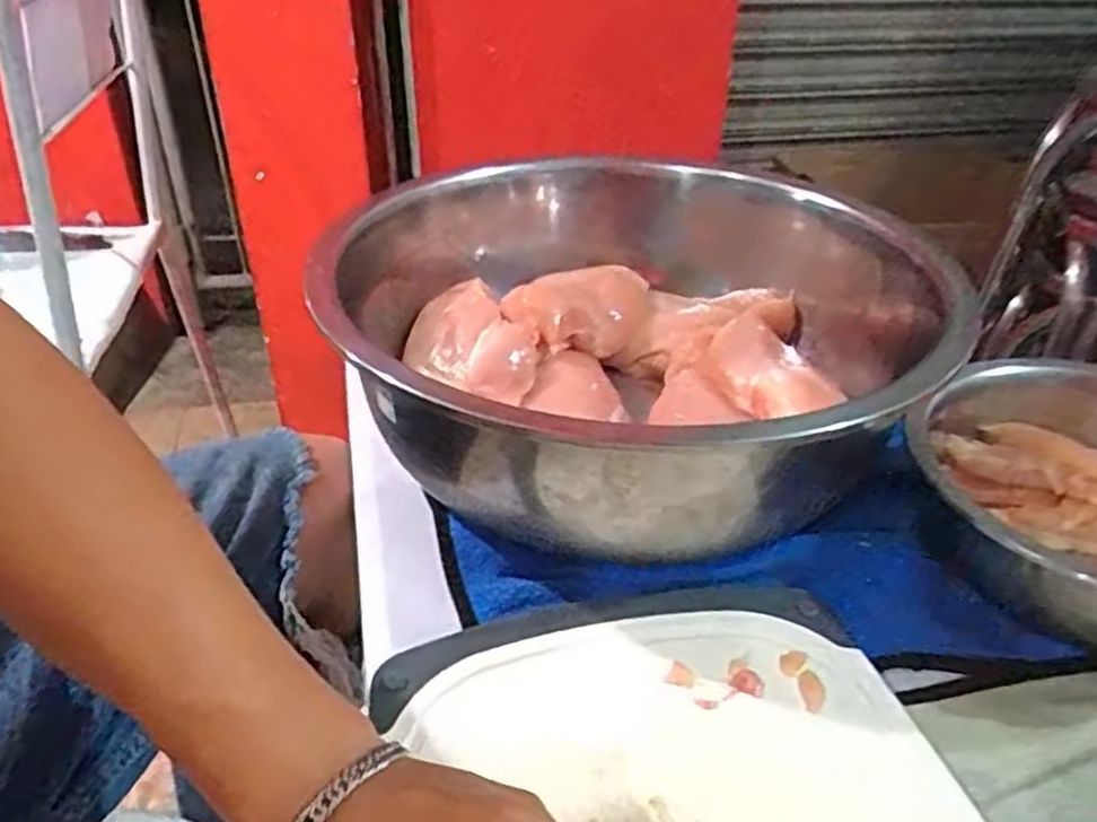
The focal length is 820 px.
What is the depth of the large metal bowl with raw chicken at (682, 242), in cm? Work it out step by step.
Edges: (303, 284), (976, 344)
Physical size ≈ 43.6 cm
Size in the image = √((976 - 303)² + (344 - 284)²) = 676 px
Distance from the camera = focal length × physical size / size in the image = 820 × 43.6 / 676 = 52.9 cm
